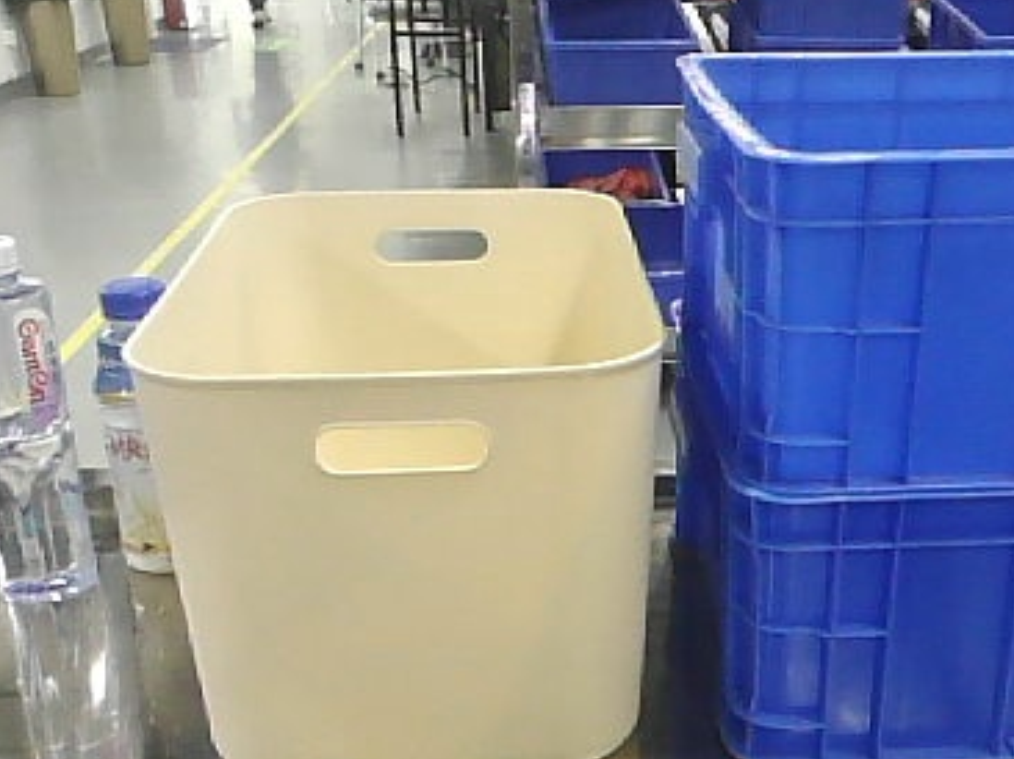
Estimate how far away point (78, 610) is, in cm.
89.2
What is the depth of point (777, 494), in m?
0.65
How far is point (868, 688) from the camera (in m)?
0.70
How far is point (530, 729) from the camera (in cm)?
69.9
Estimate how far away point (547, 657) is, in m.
0.68
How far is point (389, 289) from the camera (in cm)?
94.4
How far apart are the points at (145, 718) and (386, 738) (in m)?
0.18
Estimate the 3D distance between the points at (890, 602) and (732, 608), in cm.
8.4
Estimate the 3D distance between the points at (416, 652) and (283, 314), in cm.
35.7
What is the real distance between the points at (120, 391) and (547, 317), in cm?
28.9
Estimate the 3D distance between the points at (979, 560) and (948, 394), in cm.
9.0
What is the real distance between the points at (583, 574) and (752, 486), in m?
0.09
